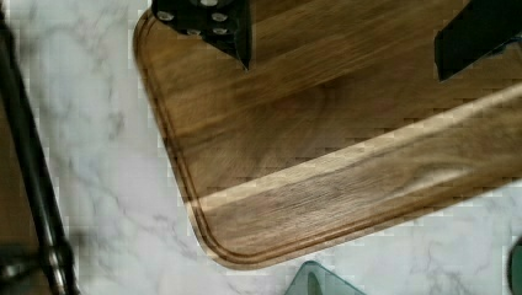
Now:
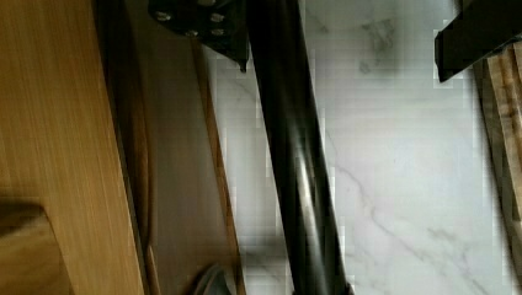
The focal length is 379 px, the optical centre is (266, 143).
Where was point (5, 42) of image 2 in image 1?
out of view
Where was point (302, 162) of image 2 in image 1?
[36, 184]
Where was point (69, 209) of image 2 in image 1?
out of view
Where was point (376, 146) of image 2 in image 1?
[122, 176]
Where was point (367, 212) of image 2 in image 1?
[121, 211]
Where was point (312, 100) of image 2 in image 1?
[42, 157]
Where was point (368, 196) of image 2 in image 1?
[121, 203]
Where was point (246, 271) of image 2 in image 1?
hidden
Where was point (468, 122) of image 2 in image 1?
[165, 157]
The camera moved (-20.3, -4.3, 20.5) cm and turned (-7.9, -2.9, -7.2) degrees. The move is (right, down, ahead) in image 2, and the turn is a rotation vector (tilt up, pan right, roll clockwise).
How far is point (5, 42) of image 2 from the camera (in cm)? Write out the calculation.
Same point in image 1: out of view, so can't triangulate
Estimated depth ≈ 10.9 cm
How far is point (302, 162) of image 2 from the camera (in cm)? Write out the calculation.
Same point in image 1: (36, 184)
Lens distortion: small
Without the rotation = (36, 184) rotated by (7.9, 2.9, 7.2) degrees = (62, 104)
Parallax in x = 62 - 302 = -240 px
Pixels from centre = 62 - 266 = -204 px
Depth = (focal length · move right - pixels from centre · move ahead) / parallax = (379 · (-20.3) - (-204) · 20.5) / (-240) = (-7693.7 - (-4182)) / (-240) = -3511.7 / (-240) = 14.6 cm
